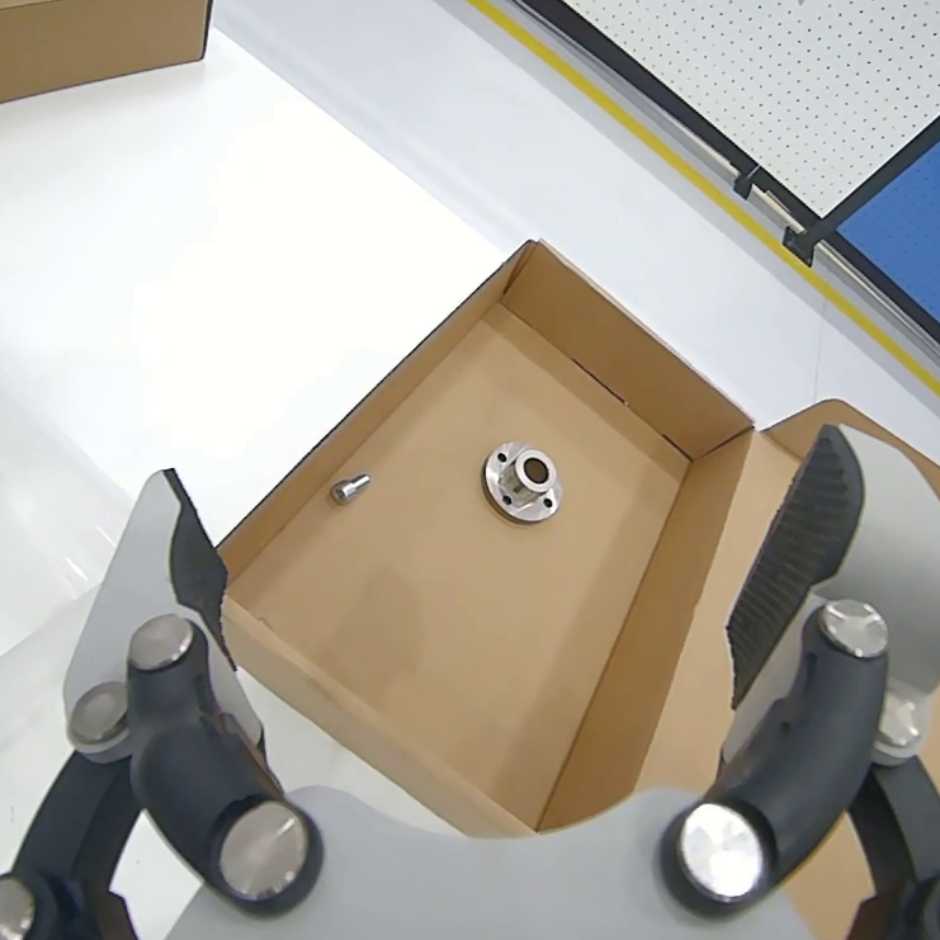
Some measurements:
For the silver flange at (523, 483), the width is five centimetres.
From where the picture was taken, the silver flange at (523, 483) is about thirty-eight centimetres away.
